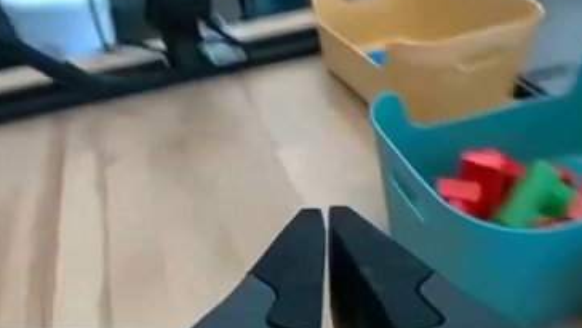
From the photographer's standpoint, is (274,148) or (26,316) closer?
(26,316)

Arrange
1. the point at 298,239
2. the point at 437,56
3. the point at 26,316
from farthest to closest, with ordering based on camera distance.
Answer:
the point at 437,56 > the point at 26,316 > the point at 298,239

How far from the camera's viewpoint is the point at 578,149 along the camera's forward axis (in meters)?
0.504

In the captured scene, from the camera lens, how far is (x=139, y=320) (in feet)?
1.355

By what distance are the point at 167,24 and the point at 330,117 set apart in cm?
25.4

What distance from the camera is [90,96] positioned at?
27.87 inches

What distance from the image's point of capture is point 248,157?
0.575 metres

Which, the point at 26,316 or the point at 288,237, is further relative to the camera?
the point at 26,316

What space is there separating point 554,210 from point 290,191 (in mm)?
233

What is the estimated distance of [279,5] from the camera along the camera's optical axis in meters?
2.365

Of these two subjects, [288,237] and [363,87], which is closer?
[288,237]

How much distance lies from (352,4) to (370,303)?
0.700 metres

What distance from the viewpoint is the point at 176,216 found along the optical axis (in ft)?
1.667

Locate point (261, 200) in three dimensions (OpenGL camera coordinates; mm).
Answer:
(-29, -36, -516)

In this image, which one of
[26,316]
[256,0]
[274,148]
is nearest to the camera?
[26,316]

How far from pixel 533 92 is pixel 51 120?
23.66 inches

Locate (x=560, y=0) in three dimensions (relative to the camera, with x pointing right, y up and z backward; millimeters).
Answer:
(1449, 879, -2799)

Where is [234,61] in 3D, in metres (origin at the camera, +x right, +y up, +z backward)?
(-0.081, 0.146, -0.738)

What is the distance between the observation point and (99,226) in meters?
0.503

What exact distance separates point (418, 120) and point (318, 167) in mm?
120

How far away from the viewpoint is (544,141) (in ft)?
1.626

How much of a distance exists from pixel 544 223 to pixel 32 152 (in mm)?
553

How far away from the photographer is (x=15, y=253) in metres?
0.484
